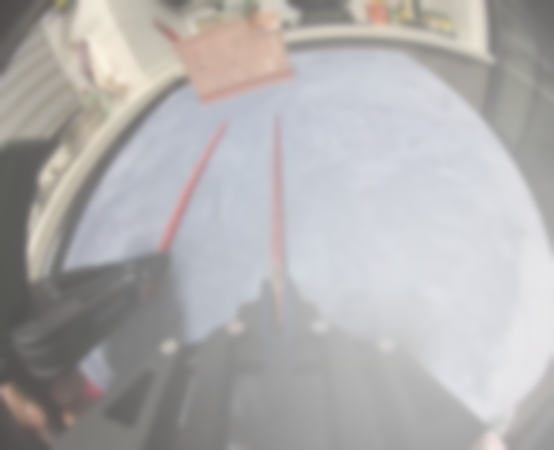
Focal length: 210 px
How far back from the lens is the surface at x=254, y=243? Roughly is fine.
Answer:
156 mm from the camera.
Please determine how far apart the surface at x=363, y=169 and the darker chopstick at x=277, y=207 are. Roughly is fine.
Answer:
About 79 mm apart.
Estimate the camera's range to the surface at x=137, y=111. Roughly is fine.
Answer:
It's roughly 468 mm from the lens.
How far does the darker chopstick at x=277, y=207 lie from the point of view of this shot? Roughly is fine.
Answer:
It's 162 mm away.
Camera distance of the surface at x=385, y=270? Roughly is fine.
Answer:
The depth is 119 mm.
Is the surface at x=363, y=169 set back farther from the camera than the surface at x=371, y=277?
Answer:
Yep.
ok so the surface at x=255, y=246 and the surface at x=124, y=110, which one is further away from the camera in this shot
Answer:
Farther: the surface at x=124, y=110
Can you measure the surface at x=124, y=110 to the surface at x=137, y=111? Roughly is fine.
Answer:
It's about 48 mm.
